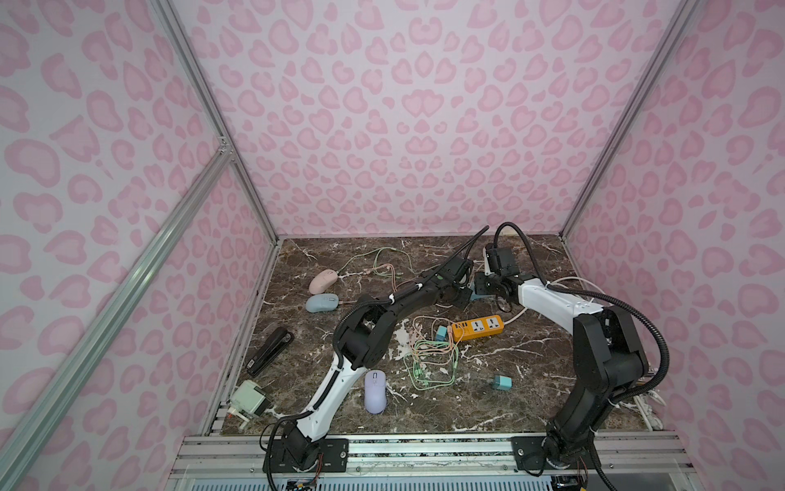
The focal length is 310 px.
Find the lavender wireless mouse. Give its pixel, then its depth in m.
(375, 380), 0.843 m
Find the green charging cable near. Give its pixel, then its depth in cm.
(408, 363), 90.2 cm
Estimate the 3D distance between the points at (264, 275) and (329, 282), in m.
0.298
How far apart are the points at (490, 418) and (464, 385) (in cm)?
10.4
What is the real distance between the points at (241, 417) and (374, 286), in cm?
53.9
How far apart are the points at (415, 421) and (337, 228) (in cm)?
78.0
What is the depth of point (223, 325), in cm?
97.1
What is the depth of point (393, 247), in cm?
119.6
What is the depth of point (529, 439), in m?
0.773
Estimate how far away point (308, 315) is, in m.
1.012
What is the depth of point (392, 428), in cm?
79.6
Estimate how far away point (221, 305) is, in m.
0.960
